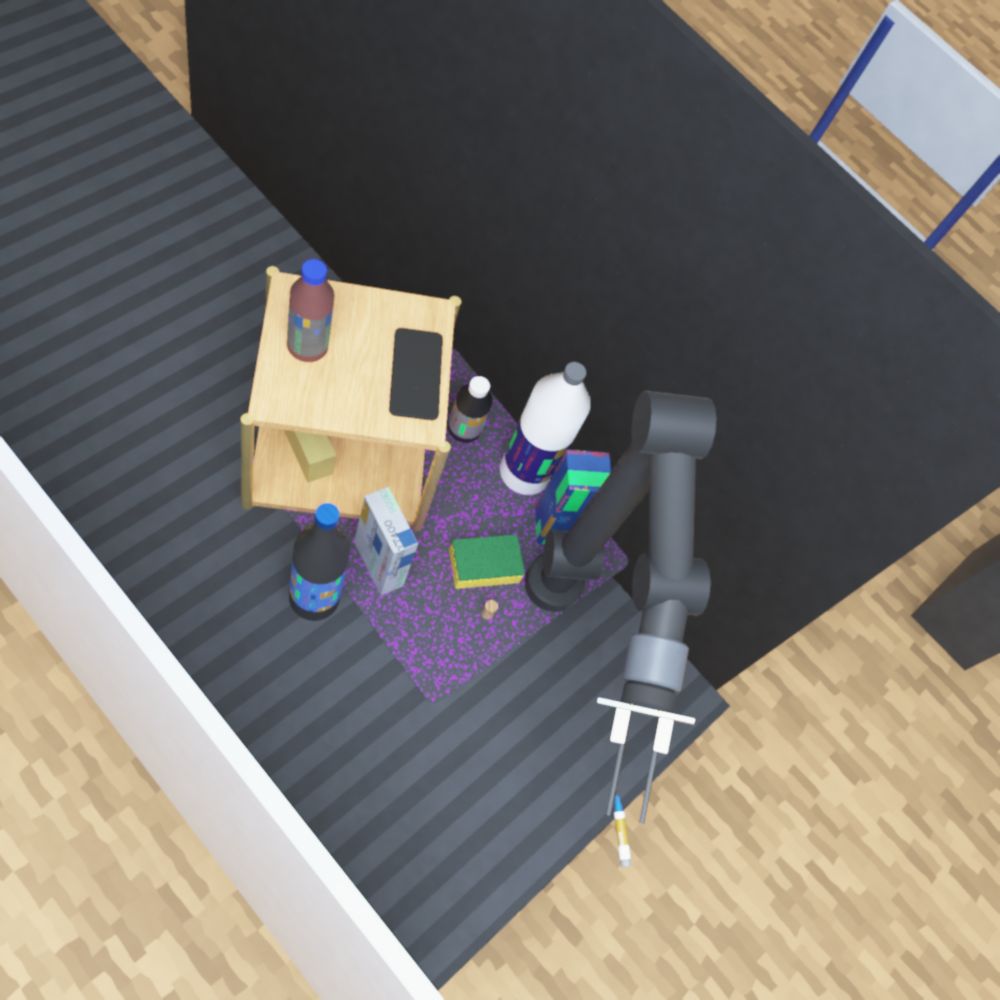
(1) At what distance from the camera does the marker at x=621, y=833 appear in m? Tell me briefly.
Solution: Somewhere near 1.25 m.
(2) If I'm looking through this camera, how far away is the box at x=385, y=540 in m? Tell me briefly.
Solution: About 1.52 m.
(3) distance camera the surface at x=789, y=642
Measure in m. Tell me briefly.
Solution: 2.55 m, roughly.
(4) How far does the marker at x=621, y=833 sit from the box at x=385, y=540 in m? Tell me briefly.
Solution: Best guess: 0.52 m.
(5) The bottle at x=310, y=313 is how far from the camera in m? Tell me briefly.
Solution: It's roughly 1.39 m from the lens.
(6) Please tell me the depth of the surface at x=635, y=581 as seen from the camera. Measure in m. Tell me briefly.
Solution: 1.35 m, roughly.
(7) So how far away from us is the surface at x=360, y=478 in this picture in m? Tell me briefly.
Solution: Looks like 1.72 m.
(8) Work out how far the bottle at x=310, y=313 is from the surface at x=360, y=478. Measure in m. Tell me briefly.
Solution: Just about 0.39 m.
